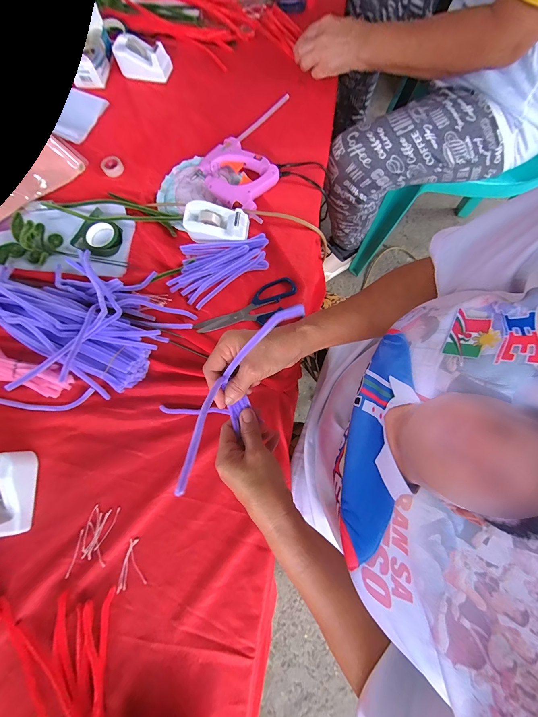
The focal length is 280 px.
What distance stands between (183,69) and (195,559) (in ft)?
3.059

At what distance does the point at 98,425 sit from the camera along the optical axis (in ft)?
1.361

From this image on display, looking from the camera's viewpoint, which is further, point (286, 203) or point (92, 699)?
point (286, 203)

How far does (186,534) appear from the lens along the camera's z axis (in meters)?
0.377

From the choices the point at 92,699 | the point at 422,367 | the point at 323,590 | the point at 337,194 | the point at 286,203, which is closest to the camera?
the point at 422,367

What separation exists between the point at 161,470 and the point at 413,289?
0.393m

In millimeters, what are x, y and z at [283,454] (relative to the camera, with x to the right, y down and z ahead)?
(20, 133, 395)

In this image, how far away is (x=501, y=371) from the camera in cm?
15.7

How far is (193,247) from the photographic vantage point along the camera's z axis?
0.483 m

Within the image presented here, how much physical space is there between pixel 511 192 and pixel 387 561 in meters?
0.857

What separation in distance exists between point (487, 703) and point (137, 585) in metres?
0.382

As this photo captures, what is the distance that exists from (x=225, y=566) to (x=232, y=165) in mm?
651

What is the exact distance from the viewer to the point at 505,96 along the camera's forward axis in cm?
52.3

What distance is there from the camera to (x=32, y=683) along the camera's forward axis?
0.336m

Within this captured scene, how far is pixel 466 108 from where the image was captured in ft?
1.763

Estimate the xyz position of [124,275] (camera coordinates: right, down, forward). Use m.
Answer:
(-0.243, -0.139, 0.477)

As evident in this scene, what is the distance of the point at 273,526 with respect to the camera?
0.870ft

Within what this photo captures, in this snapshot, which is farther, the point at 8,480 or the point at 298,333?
the point at 8,480

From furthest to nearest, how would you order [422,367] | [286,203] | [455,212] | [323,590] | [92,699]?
[455,212]
[286,203]
[92,699]
[323,590]
[422,367]

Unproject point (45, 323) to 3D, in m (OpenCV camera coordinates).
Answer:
(-0.317, -0.049, 0.402)

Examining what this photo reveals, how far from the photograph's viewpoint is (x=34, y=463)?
0.389 m

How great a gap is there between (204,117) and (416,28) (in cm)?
40.9

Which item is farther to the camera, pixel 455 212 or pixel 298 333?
pixel 455 212
